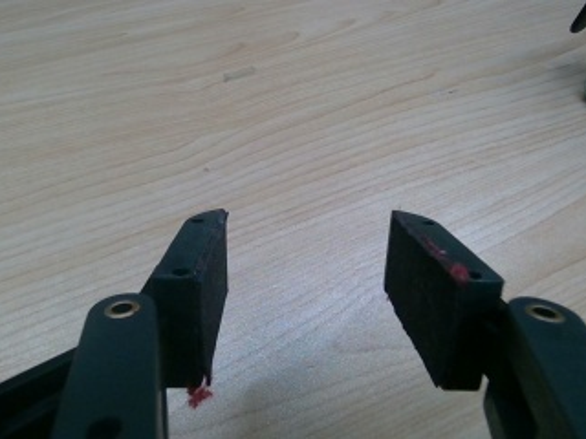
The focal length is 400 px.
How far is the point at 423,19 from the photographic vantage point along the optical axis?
12.24 inches

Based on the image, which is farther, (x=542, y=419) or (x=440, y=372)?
(x=440, y=372)

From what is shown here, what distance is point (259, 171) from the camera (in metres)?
0.19

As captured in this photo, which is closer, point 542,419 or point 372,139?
point 542,419

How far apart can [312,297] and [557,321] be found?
0.293 ft

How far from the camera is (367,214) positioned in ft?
0.57

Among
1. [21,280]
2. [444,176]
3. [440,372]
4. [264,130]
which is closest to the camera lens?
[440,372]

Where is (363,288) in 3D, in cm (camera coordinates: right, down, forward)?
(2.6, 2.5, 14.9)

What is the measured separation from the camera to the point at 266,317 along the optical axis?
0.462 ft

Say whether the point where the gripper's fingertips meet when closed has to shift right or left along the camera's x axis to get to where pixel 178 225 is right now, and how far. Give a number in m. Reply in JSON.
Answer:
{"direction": "left", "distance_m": 0.052}

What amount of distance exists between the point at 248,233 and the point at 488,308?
108mm

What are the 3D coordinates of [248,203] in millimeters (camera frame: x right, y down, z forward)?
(-20, -7, 177)

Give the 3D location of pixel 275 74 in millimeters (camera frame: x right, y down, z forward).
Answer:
(-11, -93, 253)

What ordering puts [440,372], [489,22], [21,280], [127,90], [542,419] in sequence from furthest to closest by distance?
[489,22]
[127,90]
[21,280]
[440,372]
[542,419]

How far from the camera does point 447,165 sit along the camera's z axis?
196 mm

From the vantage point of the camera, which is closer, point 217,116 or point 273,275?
point 273,275

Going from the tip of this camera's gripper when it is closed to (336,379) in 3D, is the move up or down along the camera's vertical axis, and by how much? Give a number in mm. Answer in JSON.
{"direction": "down", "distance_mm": 43}

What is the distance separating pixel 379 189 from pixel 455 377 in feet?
0.38

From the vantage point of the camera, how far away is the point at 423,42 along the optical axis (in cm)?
28.3

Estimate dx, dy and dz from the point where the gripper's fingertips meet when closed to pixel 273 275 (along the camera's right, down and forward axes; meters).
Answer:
(-0.010, 0.014, 0.039)

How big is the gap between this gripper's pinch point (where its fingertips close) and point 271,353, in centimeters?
4.3

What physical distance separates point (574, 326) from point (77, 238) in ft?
0.55

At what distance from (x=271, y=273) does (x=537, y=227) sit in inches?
4.43

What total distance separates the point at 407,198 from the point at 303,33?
0.575 feet

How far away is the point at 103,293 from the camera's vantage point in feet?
0.48

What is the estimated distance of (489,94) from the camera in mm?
239

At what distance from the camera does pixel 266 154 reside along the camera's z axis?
20.0 centimetres
